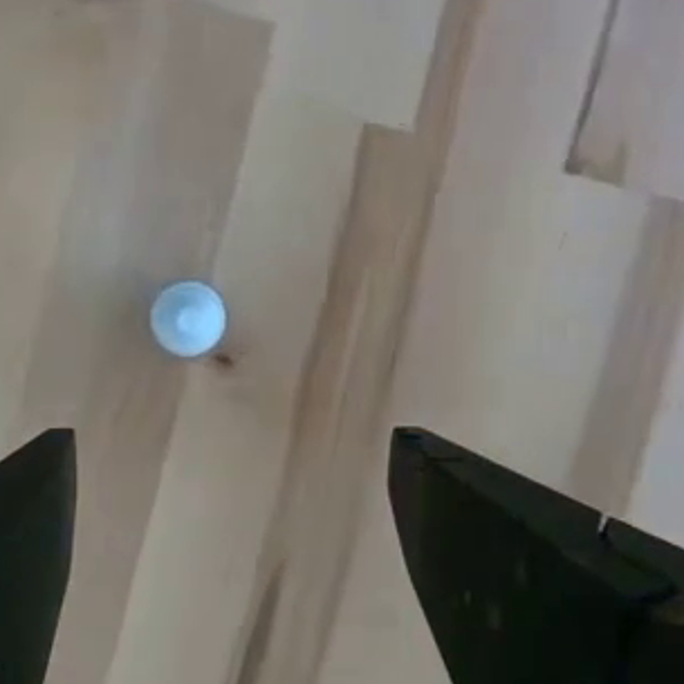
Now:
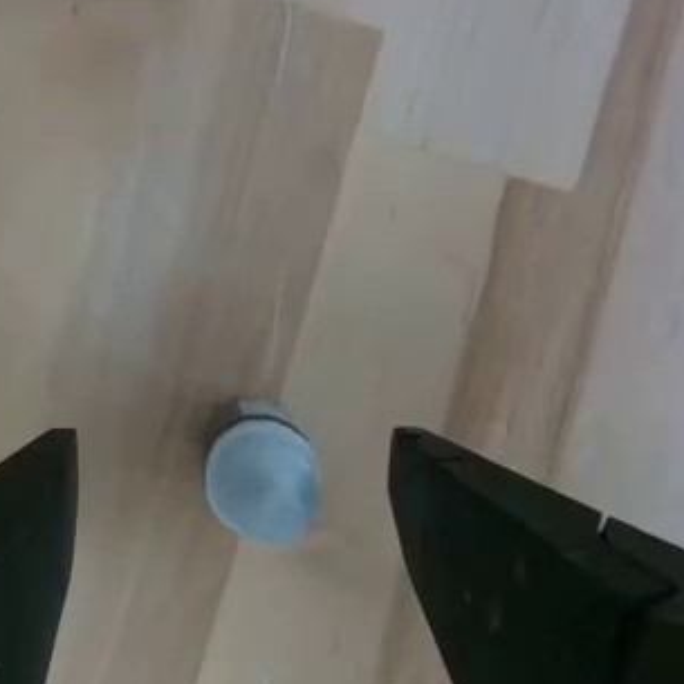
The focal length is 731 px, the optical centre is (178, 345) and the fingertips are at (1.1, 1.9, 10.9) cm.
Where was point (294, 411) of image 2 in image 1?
[221, 289]
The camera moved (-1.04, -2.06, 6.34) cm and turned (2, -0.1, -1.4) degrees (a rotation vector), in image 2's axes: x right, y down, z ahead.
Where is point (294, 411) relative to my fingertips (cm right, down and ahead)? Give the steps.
In image 1: (221, 289)
Lens distortion: small
Corrected for the turn = (221, 289) rotated by (-2, 0.1, 1.4) degrees = (223, 316)
Disparity in y = 316 - 411 = -95 px
Pixels from centre = 316 - 345 = -29 px
Depth = (focal length * move down - pixels from centre * move ahead) / disparity = (731 * (-2.06) - (-29) * 6.34) / (-95) = (-1505.86 - (-183.86)) / (-95) = -1322 / (-95) = 13.9 cm
Right of the camera = (x - centre x) * depth / focal length = (294 - 178) * 13.9 / 731 = 2.2 cm
Down from the camera = (y - centre y) * depth / focal length = (411 - 345) * 13.9 / 731 = 1.3 cm
From the fingertips = (right, down, depth) - fingertips = (2.2, 1.3, 13.9) - (1.1, 1.9, 10.9) = (1.1, -0.6, 3.0) cm
Would the fingertips close on that exact spot? no
